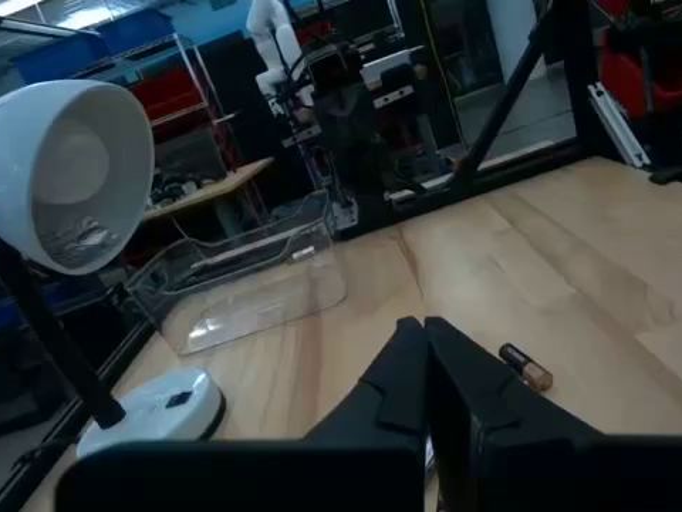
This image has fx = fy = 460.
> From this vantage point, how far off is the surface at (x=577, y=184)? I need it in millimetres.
633 mm.
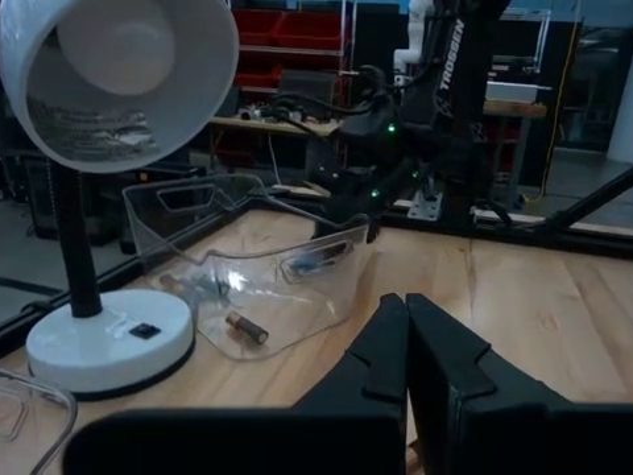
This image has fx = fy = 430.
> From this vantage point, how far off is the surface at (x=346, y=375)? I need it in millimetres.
66 mm.
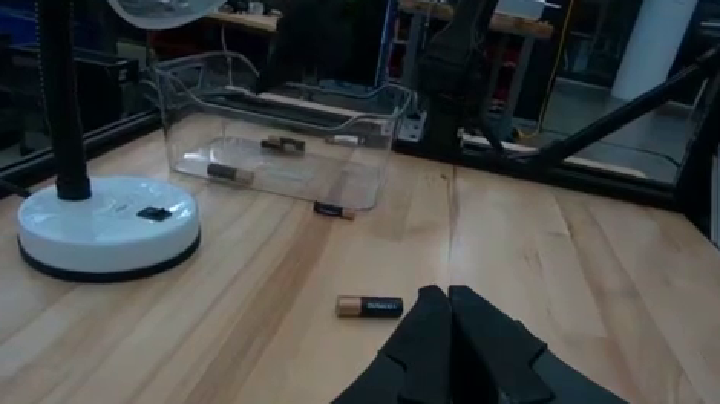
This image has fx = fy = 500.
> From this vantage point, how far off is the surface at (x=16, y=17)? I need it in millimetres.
2749 mm.
